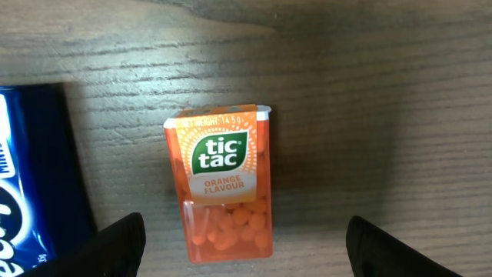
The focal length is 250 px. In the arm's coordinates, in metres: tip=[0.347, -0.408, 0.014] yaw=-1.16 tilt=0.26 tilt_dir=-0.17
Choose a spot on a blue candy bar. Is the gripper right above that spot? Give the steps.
Blue candy bar: at (31, 177)
Going straight down, the gripper lands at: (240, 226)
Error right in the image ≈ -0.076 m
Error up in the image ≈ 0.022 m
Image right, in the arm's axes = (cos(yaw), sin(yaw)) = (cos(-1.16), sin(-1.16)) = (0.399, -0.917)
Image up, in the arm's axes = (-sin(yaw), cos(yaw)) = (0.917, 0.399)
Move = error right · image right + error up · image up = -0.076 · (0.399, -0.917) + 0.022 · (0.917, 0.399) = (-0.010, 0.078) m
New position = tip + move = (0.347, -0.408) + (-0.010, 0.078) = (0.337, -0.330) m
Length of the move = √((-0.010)² + 0.078²) = 0.079 m
Lined up (within 0.02 m)? 0.079 ≥ 0.02, so no
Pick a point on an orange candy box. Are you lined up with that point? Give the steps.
Orange candy box: at (224, 181)
Going straight down, the gripper lands at: (240, 226)
Error right in the image ≈ -0.006 m
Error up in the image ≈ 0.020 m
Image right, in the arm's axes = (cos(yaw), sin(yaw)) = (cos(-1.16), sin(-1.16)) = (0.399, -0.917)
Image up, in the arm's axes = (-sin(yaw), cos(yaw)) = (0.917, 0.399)
Move = error right · image right + error up · image up = -0.006 · (0.399, -0.917) + 0.020 · (0.917, 0.399) = (0.016, 0.013) m
New position = tip + move = (0.347, -0.408) + (0.016, 0.013) = (0.363, -0.395) m
Length of the move = √(0.016² + 0.013²) = 0.021 m
Lined up (within 0.02 m)? 0.021 ≥ 0.02, so no
